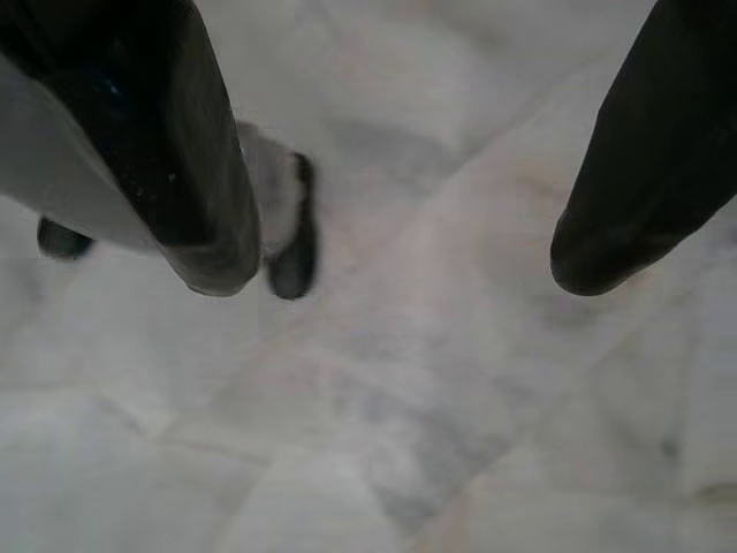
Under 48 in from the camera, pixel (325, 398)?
yes

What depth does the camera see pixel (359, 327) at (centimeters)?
60.0

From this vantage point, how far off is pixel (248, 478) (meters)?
0.591

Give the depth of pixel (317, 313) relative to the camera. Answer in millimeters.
601

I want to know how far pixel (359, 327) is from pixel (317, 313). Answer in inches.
2.3

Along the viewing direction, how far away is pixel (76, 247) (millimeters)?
588

